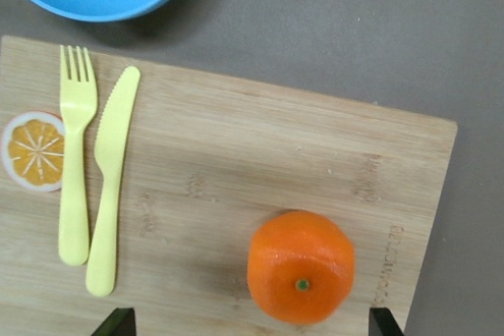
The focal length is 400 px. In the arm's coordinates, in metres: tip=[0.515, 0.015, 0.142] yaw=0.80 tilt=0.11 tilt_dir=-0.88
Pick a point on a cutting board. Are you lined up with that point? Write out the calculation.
Cutting board: pixel (228, 152)
Going straight down, the gripper lands at: (264, 229)
Offset right in the image ~ -0.026 m
Offset up in the image ~ 0.047 m
Image right, in the arm's axes = (cos(yaw), sin(yaw)) = (cos(0.80), sin(0.80)) = (0.697, 0.717)
Image up, in the arm's axes = (-sin(yaw), cos(yaw)) = (-0.717, 0.697)
Move = offset right * image right + offset up * image up = -0.026 * (0.697, 0.717) + 0.047 * (-0.717, 0.697) = (-0.052, 0.014) m
Goal = tip + move = (0.515, 0.015) + (-0.052, 0.014) = (0.463, 0.029) m
Length of the move = sqrt((-0.052)**2 + 0.014**2) = 0.054 m
Lined up (within 0.02 m)? 0.054 >= 0.02, so no
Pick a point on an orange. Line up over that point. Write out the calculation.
Orange: pixel (300, 257)
Going straight down, the gripper lands at: (264, 229)
Offset right in the image ~ 0.023 m
Offset up in the image ~ -0.011 m
Image right, in the arm's axes = (cos(yaw), sin(yaw)) = (cos(0.80), sin(0.80)) = (0.697, 0.717)
Image up, in the arm's axes = (-sin(yaw), cos(yaw)) = (-0.717, 0.697)
Move = offset right * image right + offset up * image up = 0.023 * (0.697, 0.717) + (-0.011) * (-0.717, 0.697) = (0.024, 0.009) m
Goal = tip + move = (0.515, 0.015) + (0.024, 0.009) = (0.539, 0.024) m
Length of the move = sqrt(0.024**2 + 0.009**2) = 0.026 m
Already lined up (within 0.02 m)? 0.026 >= 0.02, so no
